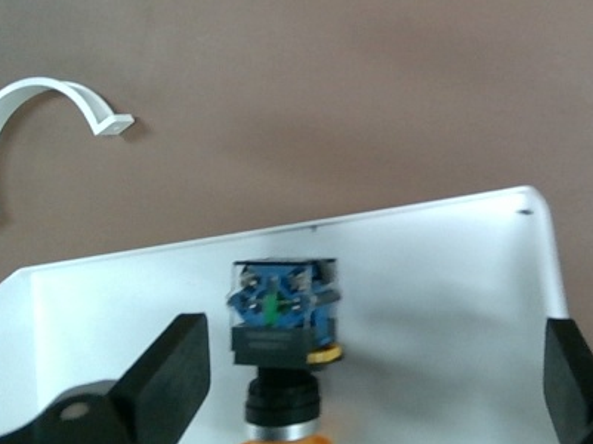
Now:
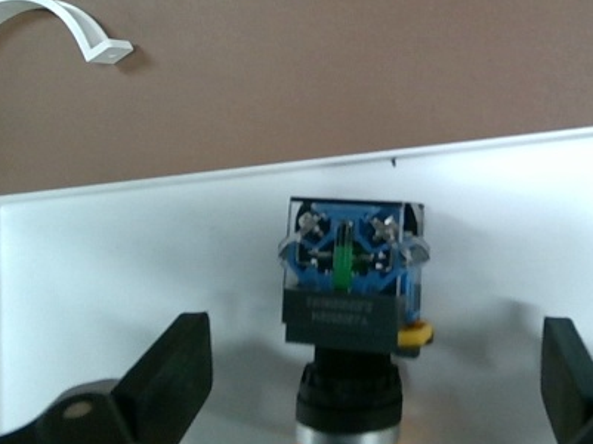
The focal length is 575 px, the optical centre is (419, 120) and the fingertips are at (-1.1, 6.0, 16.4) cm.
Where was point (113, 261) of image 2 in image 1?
[116, 312]
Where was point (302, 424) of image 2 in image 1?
[248, 422]
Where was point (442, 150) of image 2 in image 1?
[347, 219]
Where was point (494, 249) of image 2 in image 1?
[386, 287]
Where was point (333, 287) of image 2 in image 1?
[264, 324]
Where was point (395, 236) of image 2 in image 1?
[306, 285]
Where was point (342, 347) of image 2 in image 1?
[273, 365]
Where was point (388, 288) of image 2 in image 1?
[300, 323]
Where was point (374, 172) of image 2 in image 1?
[301, 236]
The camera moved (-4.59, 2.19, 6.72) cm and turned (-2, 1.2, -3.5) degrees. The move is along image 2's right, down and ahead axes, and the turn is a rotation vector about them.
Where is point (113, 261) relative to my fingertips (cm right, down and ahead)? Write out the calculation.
Same point in image 1: (116, 312)
Lens distortion: small, but there's too little parallax to triangulate reliably
Depth: about 20.2 cm
Right of the camera: about -10.9 cm
Down from the camera: about 5.0 cm
Offset = (right, down, depth) - fingertips = (-10.9, 5.0, 20.2) - (-1.1, 6.0, 16.4) = (-9.8, -1.0, 3.8) cm
If I closed now, would that point be between the fingertips? no
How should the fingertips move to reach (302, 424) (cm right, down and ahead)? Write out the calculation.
Same point in image 1: (248, 422)
Lens distortion: small
Without the rotation = (248, 422) rotated by (2, -1.2, 3.5) degrees = (221, 388)
Shift in x = 221 - 302 = -81 px
Pixels from centre = 221 - 419 = -198 px
Depth = (focal length * move right - pixels from centre * move ahead) / shift = (575 * (-4.59) - (-198) * 6.72) / (-81) = (-2639.25 - (-1330.56)) / (-81) = -1308.69 / (-81) = 16.2 cm
Right of the camera = (x - centre x) * depth / focal length = (302 - 419) * 16.2 / 575 = -3.3 cm
Down from the camera = (y - centre y) * depth / focal length = (424 - 120) * 16.2 / 575 = 8.6 cm
Offset = (right, down, depth) - fingertips = (-3.3, 8.6, 16.2) - (-1.1, 6.0, 16.4) = (-2.2, 2.6, -0.2) cm
If I closed now, would that point be between the fingertips? no
